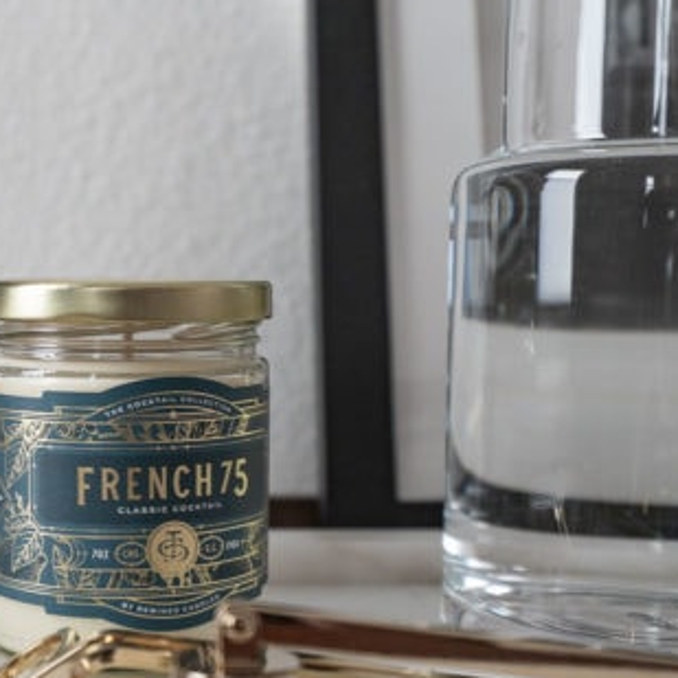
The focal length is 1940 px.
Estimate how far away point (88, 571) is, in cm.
48.5
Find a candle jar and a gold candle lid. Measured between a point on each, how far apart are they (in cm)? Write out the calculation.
Candle jar: pixel (119, 457), depth ≈ 48.0 cm
Gold candle lid: pixel (126, 301), depth ≈ 47.6 cm
Offset in the image plane ≈ 3.8 cm
Depth offset = 48.0 − 47.6 = 0.4 cm
Straight-line distance = √(offset in the image plane² + depth offset²) = √(3.8² + 0.4²) = 3.8 cm
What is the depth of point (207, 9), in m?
0.647
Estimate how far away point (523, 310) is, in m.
0.537
